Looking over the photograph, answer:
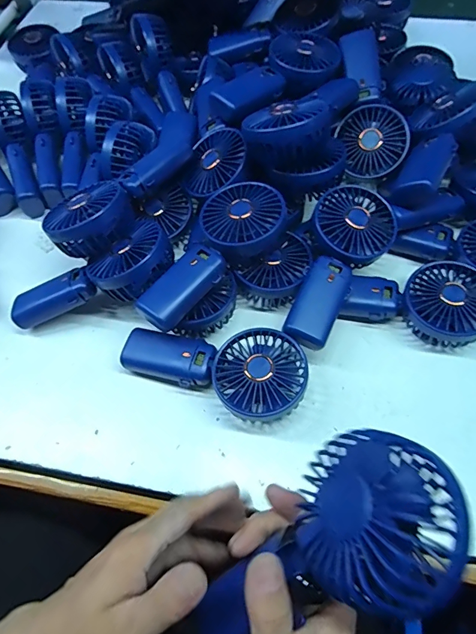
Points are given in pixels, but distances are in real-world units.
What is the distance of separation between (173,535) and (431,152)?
1.460 ft

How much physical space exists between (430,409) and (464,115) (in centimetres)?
31.6

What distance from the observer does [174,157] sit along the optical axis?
0.467 m

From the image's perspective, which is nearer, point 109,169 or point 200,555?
point 200,555

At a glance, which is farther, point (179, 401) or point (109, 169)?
point (109, 169)

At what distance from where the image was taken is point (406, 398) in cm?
41.4

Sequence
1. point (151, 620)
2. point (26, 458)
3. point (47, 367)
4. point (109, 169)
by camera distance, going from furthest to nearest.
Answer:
1. point (109, 169)
2. point (47, 367)
3. point (26, 458)
4. point (151, 620)

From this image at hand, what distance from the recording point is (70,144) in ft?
1.801

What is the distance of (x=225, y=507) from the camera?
31.2 cm

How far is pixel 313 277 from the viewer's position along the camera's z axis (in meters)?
0.413

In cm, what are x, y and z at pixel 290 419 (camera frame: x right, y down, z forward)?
(5.0, 9.7, 40.1)

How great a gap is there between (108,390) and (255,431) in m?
0.155

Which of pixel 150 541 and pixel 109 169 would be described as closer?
pixel 150 541

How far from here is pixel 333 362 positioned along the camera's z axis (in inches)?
17.07

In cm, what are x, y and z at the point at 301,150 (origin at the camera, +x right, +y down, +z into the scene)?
(6.3, -16.4, 41.7)

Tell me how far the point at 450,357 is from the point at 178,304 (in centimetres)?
27.9

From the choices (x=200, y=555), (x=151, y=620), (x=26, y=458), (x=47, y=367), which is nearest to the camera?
(x=151, y=620)

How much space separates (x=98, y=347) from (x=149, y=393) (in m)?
0.082

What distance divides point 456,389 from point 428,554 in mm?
265

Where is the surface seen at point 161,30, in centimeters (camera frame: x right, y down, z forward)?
(-10.8, -40.4, 59.4)

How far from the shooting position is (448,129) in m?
0.462

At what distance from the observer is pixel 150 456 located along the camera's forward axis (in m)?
0.392

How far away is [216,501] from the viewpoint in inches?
11.83
